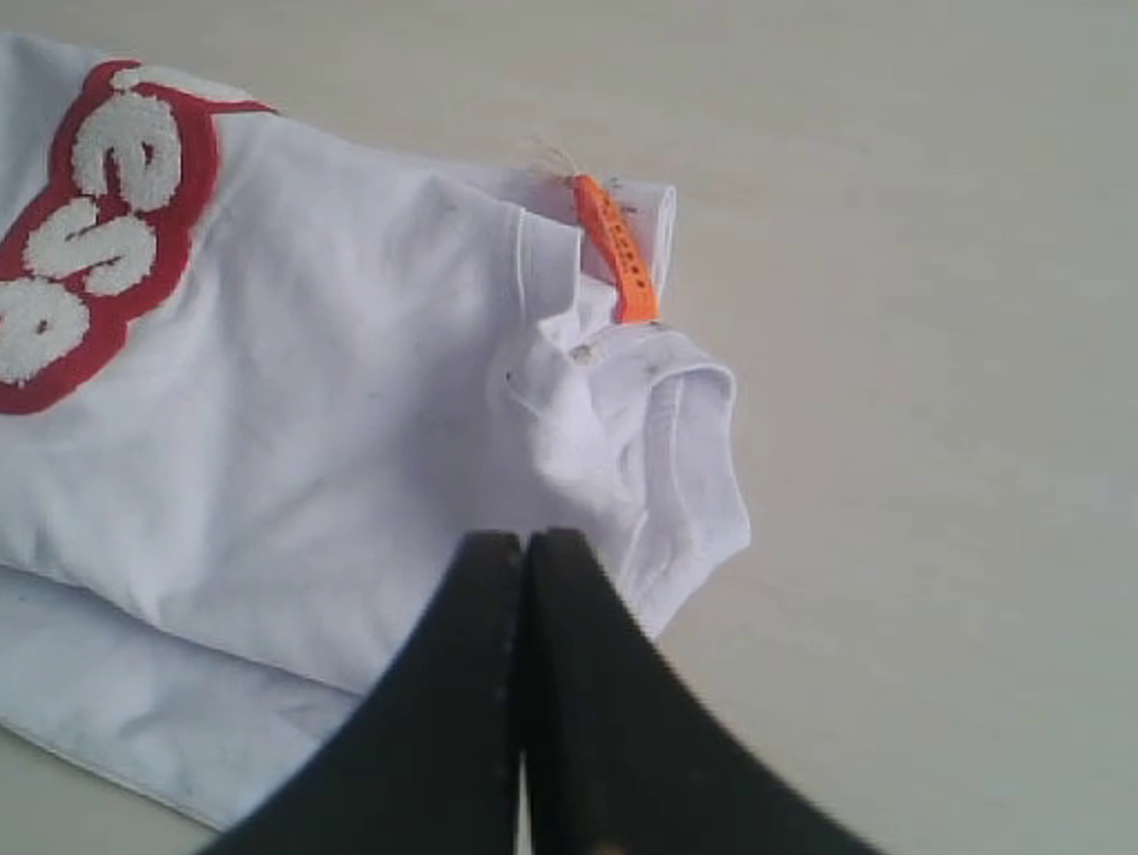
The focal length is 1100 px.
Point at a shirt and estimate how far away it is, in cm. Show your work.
Pixel: (340, 418)
Edges: (169, 804), (331, 134)
Apparent size = √((331 - 169)² + (804 - 134)²) = 689 px
Actual size ≈ 20.1 cm
Depth = focal length · actual size / apparent size = 1100 · 20.1 / 689 = 32.1 cm
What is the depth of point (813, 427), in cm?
34.2
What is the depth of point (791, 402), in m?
0.348
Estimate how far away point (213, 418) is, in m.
0.326
